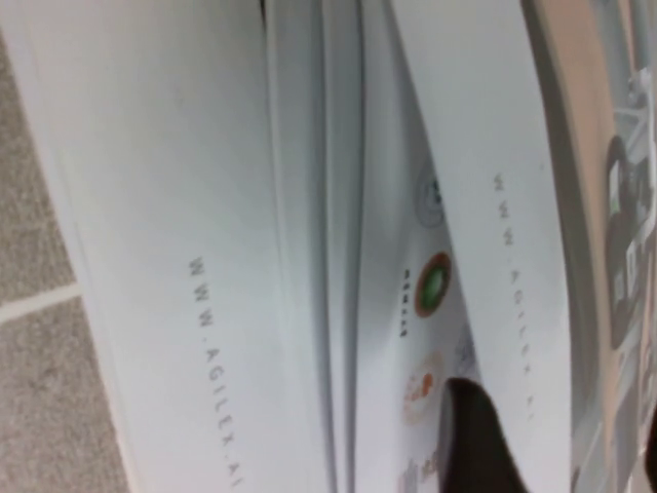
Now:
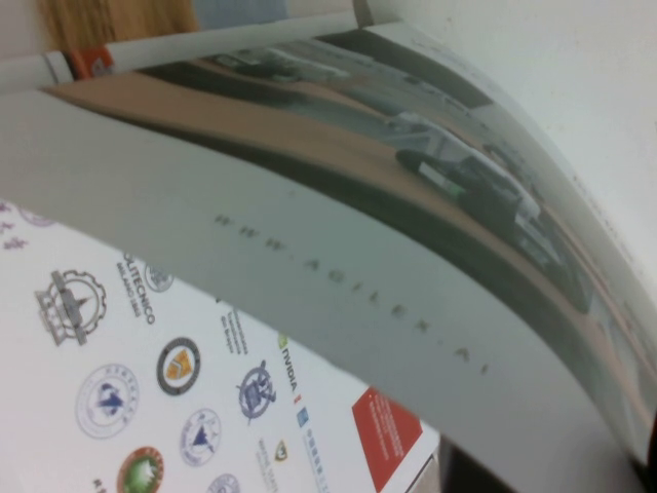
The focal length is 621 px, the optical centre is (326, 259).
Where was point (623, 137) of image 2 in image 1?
out of view
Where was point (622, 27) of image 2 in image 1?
out of view
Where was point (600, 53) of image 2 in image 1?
out of view
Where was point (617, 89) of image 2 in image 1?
out of view
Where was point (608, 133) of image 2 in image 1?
out of view
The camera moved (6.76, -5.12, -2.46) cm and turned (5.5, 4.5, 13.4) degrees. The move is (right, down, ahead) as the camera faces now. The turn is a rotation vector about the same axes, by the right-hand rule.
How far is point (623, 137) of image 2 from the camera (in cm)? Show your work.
Same point in image 1: out of view, so can't triangulate
Estimated depth ≈ 31.6 cm
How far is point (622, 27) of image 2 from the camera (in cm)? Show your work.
Same point in image 1: out of view, so can't triangulate
Estimated depth ≈ 29.8 cm
